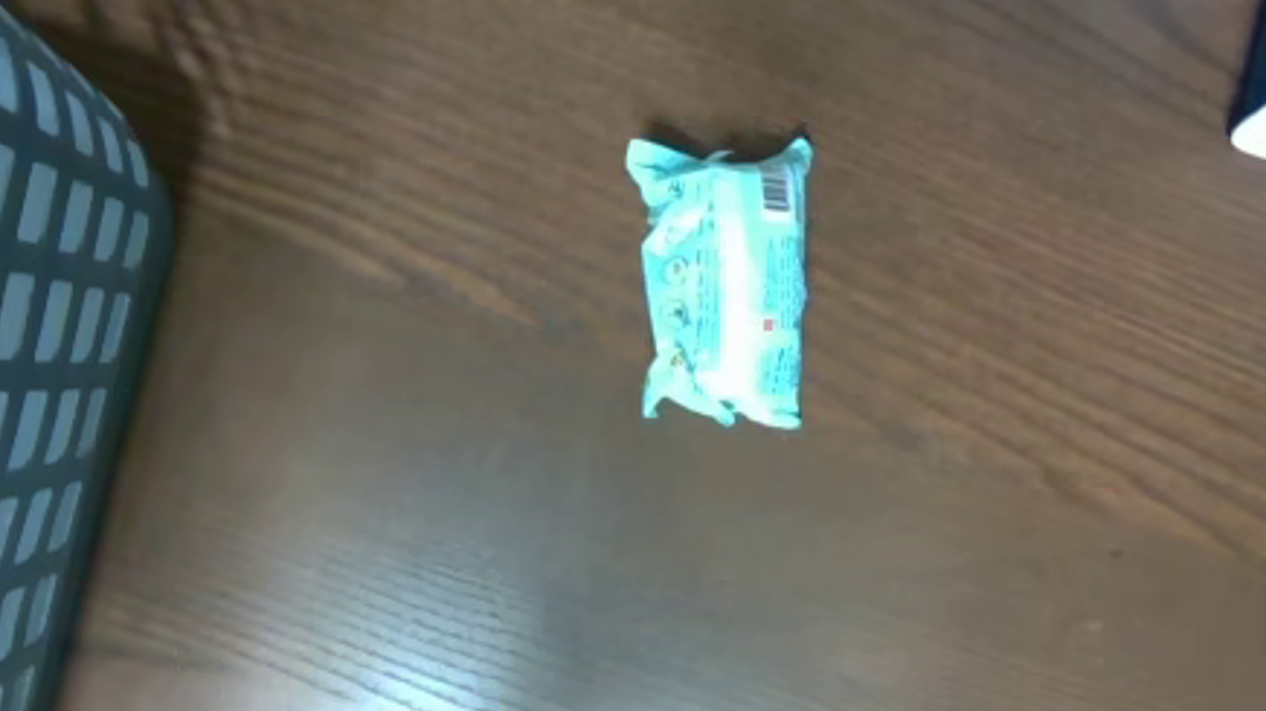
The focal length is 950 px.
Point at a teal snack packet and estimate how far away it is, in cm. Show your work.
Position in the image: (721, 248)
Endpoints: (720, 152), (720, 422)
Size in the image = 422 - 152 = 270 px
Actual size ≈ 11.4 cm
Depth = focal length · actual size / size in the image = 950 · 11.4 / 270 = 40.1 cm
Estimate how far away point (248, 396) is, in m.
0.407
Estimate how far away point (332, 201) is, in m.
0.408
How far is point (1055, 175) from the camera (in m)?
0.439
